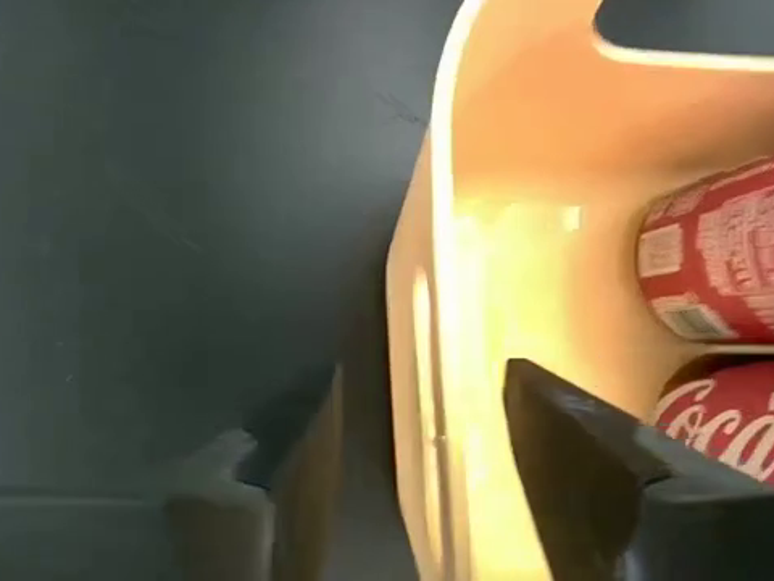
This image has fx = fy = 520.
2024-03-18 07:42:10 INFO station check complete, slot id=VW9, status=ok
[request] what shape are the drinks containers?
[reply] they're cylindrical.
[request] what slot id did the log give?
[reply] VW9
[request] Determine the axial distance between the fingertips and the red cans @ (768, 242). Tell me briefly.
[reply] 2.0 inches or so.
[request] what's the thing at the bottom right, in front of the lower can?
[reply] it looks like a dark finger of the gripper.
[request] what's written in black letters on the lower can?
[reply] the letters on the lower can are actually white, and the visible part reads like "coca".
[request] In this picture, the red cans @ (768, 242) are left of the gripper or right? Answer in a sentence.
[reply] The answer is right.
